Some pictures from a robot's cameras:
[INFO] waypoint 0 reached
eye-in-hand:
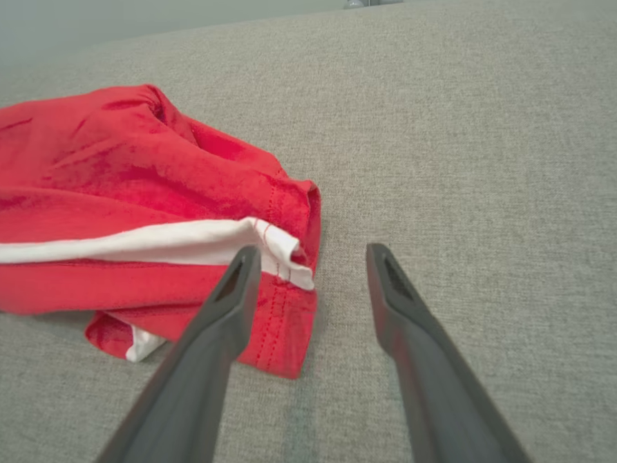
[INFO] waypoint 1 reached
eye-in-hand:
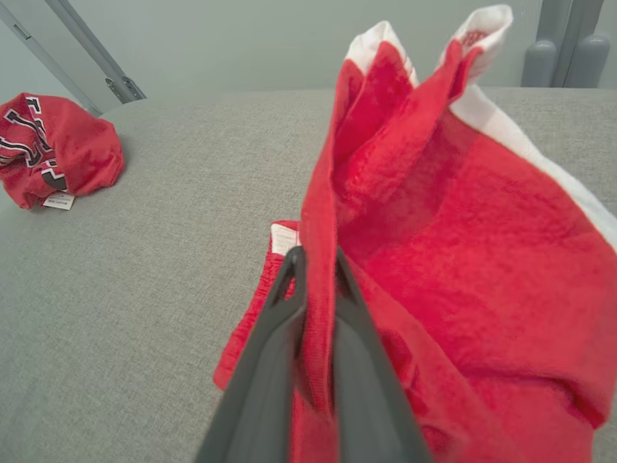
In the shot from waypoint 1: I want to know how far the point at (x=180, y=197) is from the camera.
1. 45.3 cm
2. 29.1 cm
2
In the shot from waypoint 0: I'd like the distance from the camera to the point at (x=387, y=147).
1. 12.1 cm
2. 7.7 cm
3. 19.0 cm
3
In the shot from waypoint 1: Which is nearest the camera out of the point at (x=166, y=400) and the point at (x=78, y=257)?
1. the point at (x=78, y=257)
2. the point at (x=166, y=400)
2
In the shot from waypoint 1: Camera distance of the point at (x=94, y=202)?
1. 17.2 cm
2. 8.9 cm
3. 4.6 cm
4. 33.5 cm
4
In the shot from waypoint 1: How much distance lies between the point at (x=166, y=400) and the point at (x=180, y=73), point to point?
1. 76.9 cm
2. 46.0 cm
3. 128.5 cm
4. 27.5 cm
1
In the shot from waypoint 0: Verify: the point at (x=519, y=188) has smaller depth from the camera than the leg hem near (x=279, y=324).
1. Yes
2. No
2
